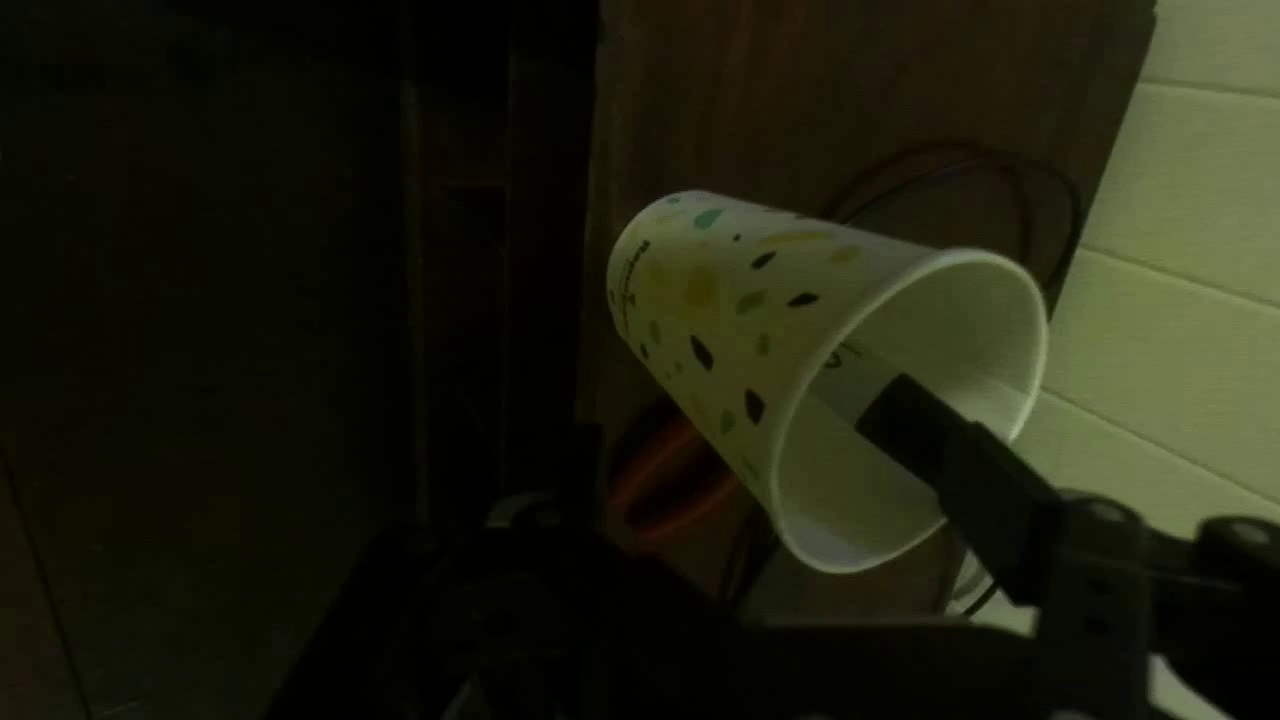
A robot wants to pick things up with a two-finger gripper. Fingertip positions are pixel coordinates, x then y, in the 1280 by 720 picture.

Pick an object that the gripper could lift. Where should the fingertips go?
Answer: [[1012, 233], [1090, 147]]

